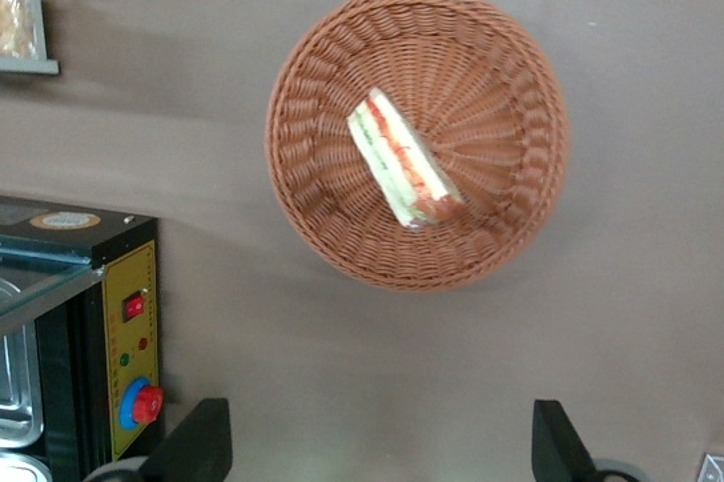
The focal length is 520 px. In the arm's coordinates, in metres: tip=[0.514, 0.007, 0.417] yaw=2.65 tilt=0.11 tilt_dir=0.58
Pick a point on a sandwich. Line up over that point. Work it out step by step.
Sandwich: pixel (402, 157)
Where the gripper would land: (425, 215)
Offset right in the image ≈ -0.021 m
Offset up in the image ≈ 0.046 m
Image right, in the arm's axes = (cos(yaw), sin(yaw)) = (cos(2.65), sin(2.65)) = (-0.882, 0.472)
Image up, in the arm's axes = (-sin(yaw), cos(yaw)) = (-0.472, -0.882)
Move = offset right × image right + offset up × image up = -0.021 × (-0.882, 0.472) + 0.046 × (-0.472, -0.882) = (-0.003, -0.050) m
Goal = tip + move = (0.514, 0.007) + (-0.003, -0.050) = (0.511, -0.043) m
Length of the move = √((-0.003)² + (-0.050)²) = 0.050 m
Lined up to begin with (within 0.02 m)? 0.050 ≥ 0.02, so no
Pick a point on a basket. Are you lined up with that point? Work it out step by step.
Basket: pixel (328, 236)
Where the gripper would land: (425, 215)
Offset right in the image ≈ -0.108 m
Offset up in the image ≈ -0.041 m
Image right, in the arm's axes = (cos(yaw), sin(yaw)) = (cos(2.65), sin(2.65)) = (-0.882, 0.472)
Image up, in the arm's axes = (-sin(yaw), cos(yaw)) = (-0.472, -0.882)
Move = offset right × image right + offset up × image up = -0.108 × (-0.882, 0.472) + (-0.041) × (-0.472, -0.882) = (0.115, -0.015) m
Goal = tip + move = (0.514, 0.007) + (0.115, -0.015) = (0.629, -0.008) m
Length of the move = √(0.115² + (-0.015)²) = 0.116 m
Lined up (within 0.02 m)? 0.116 ≥ 0.02, so no
